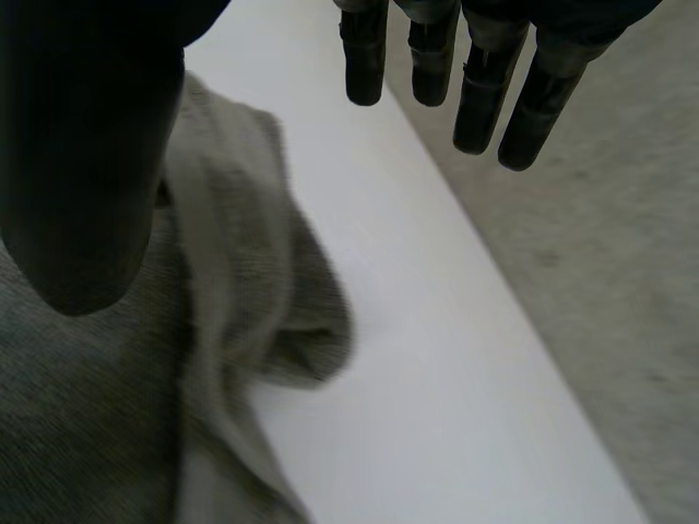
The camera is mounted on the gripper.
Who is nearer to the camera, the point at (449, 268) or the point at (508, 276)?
The point at (449, 268)
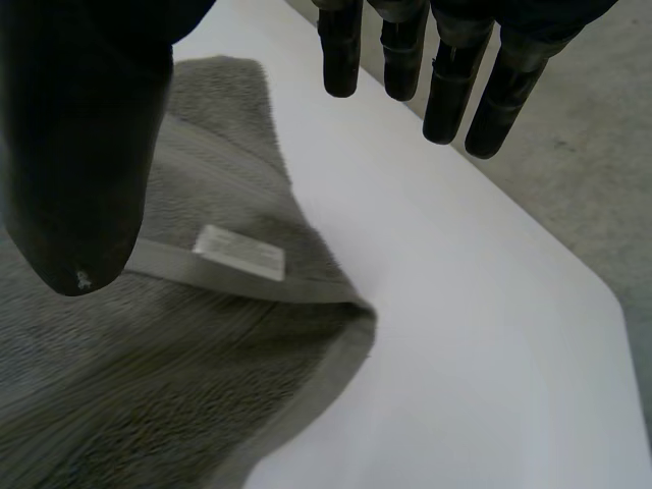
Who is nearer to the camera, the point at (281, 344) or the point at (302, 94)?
The point at (281, 344)
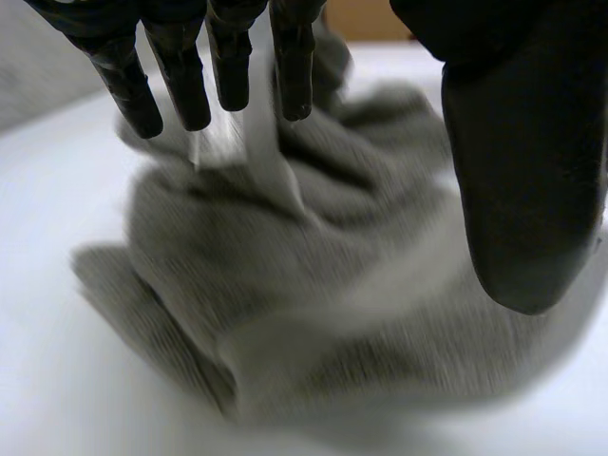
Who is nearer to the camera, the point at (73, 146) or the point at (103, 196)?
The point at (103, 196)
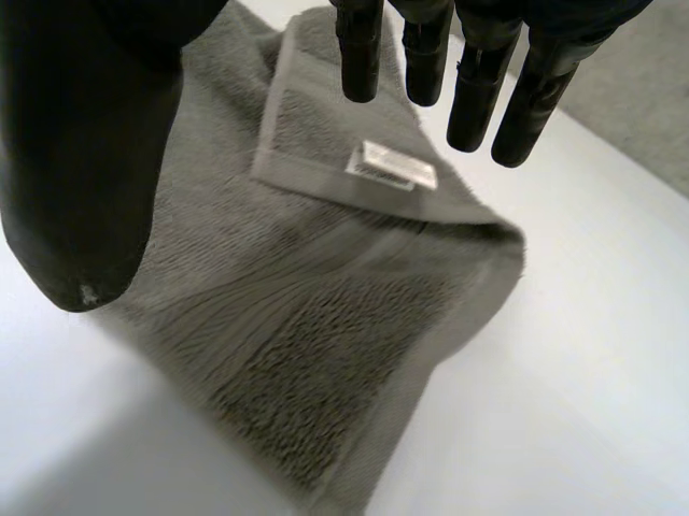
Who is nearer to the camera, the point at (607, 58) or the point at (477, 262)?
The point at (477, 262)
